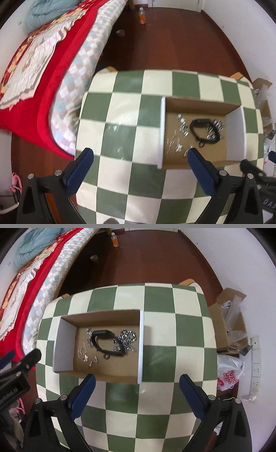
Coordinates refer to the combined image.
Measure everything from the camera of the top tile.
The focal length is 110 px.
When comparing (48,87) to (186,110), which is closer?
(186,110)

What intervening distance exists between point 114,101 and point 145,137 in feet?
0.384

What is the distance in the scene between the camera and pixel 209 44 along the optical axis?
2.906 feet

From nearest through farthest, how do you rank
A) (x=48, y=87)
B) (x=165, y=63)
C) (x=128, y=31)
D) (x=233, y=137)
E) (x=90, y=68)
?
(x=233, y=137) → (x=48, y=87) → (x=90, y=68) → (x=165, y=63) → (x=128, y=31)

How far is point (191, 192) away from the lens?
186mm

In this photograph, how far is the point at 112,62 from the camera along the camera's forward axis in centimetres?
89.7

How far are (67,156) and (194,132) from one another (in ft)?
1.327

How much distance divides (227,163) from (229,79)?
0.259 m

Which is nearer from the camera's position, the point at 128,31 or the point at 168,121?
the point at 168,121

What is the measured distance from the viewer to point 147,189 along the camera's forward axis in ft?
0.666

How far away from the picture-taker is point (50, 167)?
65.9 centimetres

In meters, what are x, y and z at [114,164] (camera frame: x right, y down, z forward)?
(-0.052, 0.116, 0.229)

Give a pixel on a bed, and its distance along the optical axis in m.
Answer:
(51,64), 0.303 m

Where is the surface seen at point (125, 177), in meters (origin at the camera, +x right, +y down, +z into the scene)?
(-0.027, 0.141, 0.217)

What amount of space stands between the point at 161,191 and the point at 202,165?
0.175 meters

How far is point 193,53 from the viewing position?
0.853 m

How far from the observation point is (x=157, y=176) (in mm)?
210

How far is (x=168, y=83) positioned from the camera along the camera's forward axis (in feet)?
0.907
